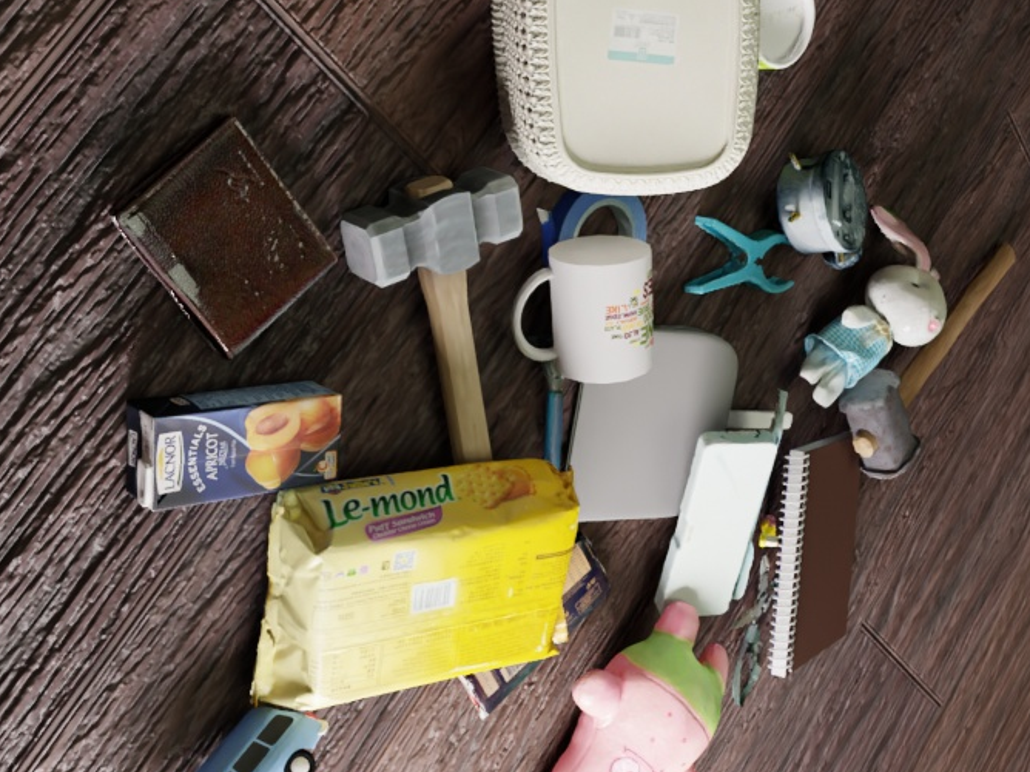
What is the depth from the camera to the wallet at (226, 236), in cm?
85.9
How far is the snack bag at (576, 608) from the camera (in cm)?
114.2
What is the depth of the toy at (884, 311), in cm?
130.4
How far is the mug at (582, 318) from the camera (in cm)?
103.6
